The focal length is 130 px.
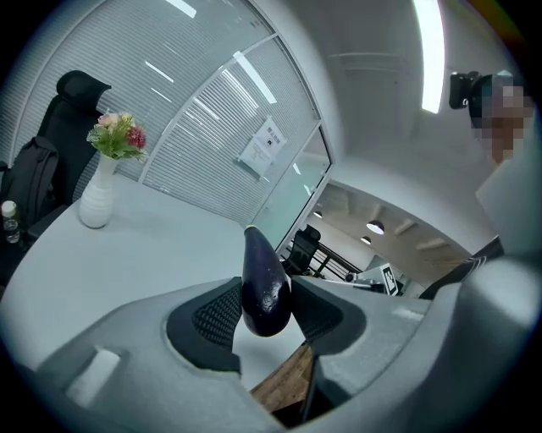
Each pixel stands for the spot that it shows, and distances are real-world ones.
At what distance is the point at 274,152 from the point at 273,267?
128.3 cm

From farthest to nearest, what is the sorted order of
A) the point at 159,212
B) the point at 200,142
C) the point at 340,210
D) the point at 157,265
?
the point at 340,210
the point at 200,142
the point at 159,212
the point at 157,265

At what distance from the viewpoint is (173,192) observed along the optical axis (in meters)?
0.776

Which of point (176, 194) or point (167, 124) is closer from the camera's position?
point (167, 124)

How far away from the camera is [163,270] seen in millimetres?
280

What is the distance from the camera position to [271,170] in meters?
1.285

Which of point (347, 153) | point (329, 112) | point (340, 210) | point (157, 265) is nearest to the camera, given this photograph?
point (157, 265)

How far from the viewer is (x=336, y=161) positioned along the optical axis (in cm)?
209.0

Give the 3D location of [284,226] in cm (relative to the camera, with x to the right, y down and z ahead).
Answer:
(24.5, 17.2, 205.5)

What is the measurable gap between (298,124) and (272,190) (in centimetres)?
81.3

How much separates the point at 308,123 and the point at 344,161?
127.8 centimetres

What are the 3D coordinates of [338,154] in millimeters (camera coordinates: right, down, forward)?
(1243, -1119, 2028)

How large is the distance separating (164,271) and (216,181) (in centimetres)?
82.7

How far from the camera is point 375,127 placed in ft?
5.842

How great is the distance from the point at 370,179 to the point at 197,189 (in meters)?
2.456

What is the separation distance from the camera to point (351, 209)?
16.088ft

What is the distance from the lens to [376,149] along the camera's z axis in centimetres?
187.2

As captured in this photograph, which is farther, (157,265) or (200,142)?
(200,142)

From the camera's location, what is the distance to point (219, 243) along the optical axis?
635 mm

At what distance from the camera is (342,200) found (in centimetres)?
483.2

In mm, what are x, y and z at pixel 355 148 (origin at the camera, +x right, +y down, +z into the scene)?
(1717, -1359, 2114)

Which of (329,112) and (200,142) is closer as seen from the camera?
(200,142)

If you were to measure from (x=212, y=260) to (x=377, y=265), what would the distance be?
705.2 cm
